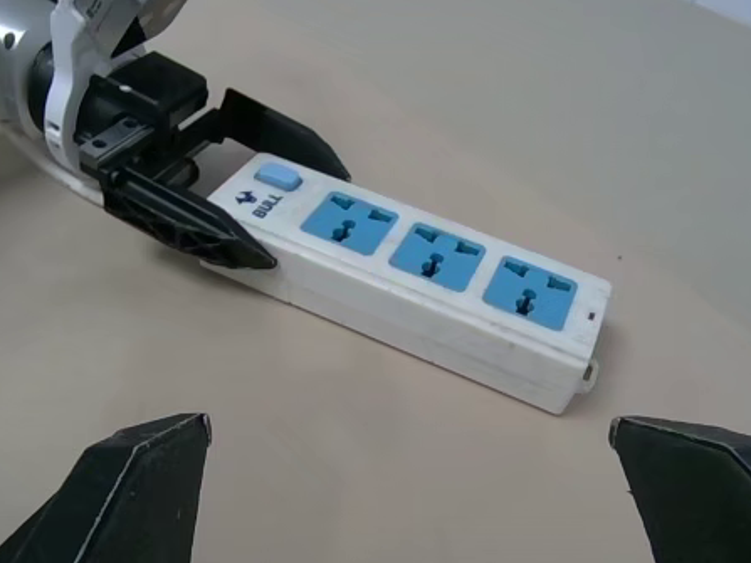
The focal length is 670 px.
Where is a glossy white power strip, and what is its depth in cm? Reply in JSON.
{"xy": [514, 323], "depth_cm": 26.2}
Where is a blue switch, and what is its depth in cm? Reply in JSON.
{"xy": [273, 173], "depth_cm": 30.1}
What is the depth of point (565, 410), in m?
0.281
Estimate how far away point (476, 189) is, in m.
0.377
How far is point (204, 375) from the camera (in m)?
0.267
